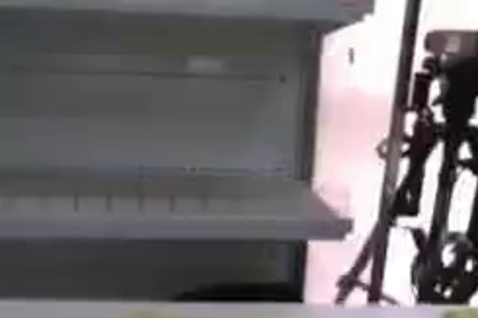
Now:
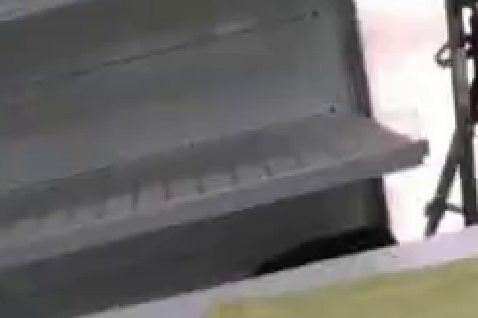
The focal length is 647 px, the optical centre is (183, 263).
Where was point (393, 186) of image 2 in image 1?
[314, 252]
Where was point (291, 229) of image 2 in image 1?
[214, 268]
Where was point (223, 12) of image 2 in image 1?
[201, 54]
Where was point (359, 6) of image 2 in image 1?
[322, 85]
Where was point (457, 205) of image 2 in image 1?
[365, 284]
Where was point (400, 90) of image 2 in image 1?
[340, 169]
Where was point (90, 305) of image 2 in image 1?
[6, 293]
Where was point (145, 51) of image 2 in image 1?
[120, 69]
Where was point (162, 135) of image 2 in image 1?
[117, 150]
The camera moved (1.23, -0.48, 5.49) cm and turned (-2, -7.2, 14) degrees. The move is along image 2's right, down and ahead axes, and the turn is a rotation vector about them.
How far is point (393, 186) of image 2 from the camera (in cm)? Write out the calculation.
Match in image 1: (314, 252)
Lens distortion: small
With the camera's turn undone = (314, 252) rotated by (2, 7.2, -14) degrees = (391, 186)
Disparity in x = 391 - 393 = -2 px, too small to triangulate
Depth ≈ 144.1 cm
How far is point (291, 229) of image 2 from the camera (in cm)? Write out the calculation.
Match in image 1: (214, 268)
Lens distortion: small
With the camera's turn undone = (214, 268) rotated by (2, 7.2, -14) degrees = (293, 228)
Disparity in x = 293 - 291 = 2 px, too small to triangulate
Depth ≈ 138.2 cm
